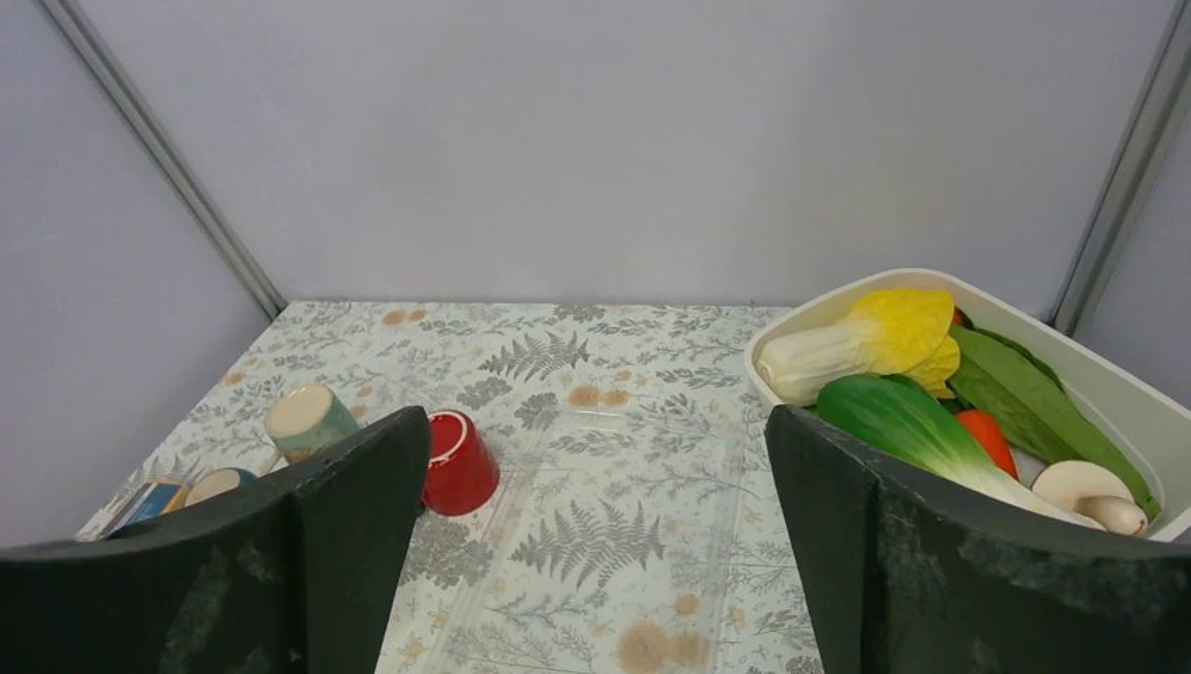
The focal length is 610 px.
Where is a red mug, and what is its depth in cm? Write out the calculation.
Position in the image: (465, 473)
Opposite edges: (459, 514), (466, 416)
Apparent size = sqrt((466 - 459)^2 + (514 - 416)^2) = 98 px
Physical size ≈ 10.9 cm
Distance from the camera = focal length * physical size / apparent size = 610 * 10.9 / 98 = 67.8 cm
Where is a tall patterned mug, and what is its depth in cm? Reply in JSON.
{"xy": [308, 420], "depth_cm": 62.0}
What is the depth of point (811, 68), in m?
0.609
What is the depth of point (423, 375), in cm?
85.2
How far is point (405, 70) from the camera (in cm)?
71.7
